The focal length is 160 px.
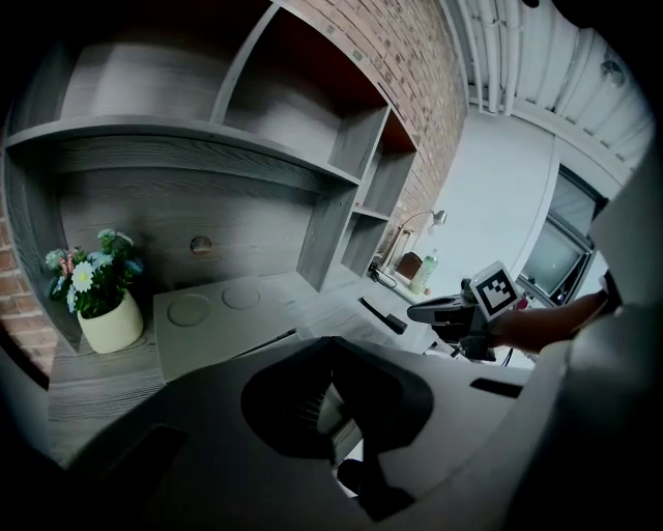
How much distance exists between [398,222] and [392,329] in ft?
2.651

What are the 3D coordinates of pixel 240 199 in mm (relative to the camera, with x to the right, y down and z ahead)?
(-200, -144, 311)

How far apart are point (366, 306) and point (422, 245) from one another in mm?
1625

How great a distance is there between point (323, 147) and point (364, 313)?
498 mm

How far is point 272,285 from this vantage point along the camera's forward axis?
1.474ft

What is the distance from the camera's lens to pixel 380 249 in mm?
1014

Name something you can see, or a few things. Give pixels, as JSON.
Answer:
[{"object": "flower pot", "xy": [104, 312]}]

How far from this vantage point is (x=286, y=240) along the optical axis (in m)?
0.462

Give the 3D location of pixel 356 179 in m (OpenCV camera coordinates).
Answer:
(0.062, -0.192, 0.332)

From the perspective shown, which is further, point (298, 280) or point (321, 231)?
point (298, 280)

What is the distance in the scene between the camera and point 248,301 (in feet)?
0.993

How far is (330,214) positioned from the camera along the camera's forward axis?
0.418 meters

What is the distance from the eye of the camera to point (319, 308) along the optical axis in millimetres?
430

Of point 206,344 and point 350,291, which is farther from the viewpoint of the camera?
point 350,291

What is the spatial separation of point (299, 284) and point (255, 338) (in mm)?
268

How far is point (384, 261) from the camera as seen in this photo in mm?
806

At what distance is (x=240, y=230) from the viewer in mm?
350

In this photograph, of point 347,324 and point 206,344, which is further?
point 347,324
